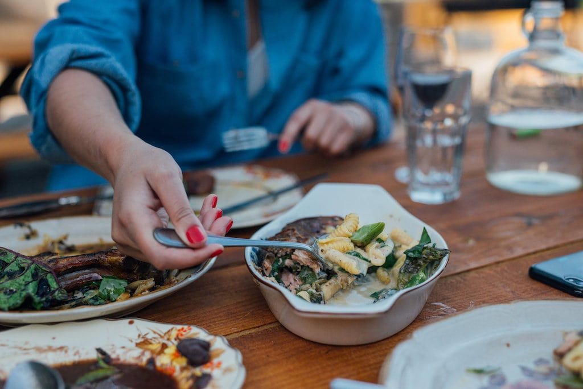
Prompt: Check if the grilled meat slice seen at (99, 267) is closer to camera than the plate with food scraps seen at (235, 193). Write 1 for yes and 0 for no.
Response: 1

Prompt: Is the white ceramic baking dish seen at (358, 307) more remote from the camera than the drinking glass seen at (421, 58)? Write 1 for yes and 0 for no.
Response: 0

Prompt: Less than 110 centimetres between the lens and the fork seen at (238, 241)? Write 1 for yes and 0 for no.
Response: 1

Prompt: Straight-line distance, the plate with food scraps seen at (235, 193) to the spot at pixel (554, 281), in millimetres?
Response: 390

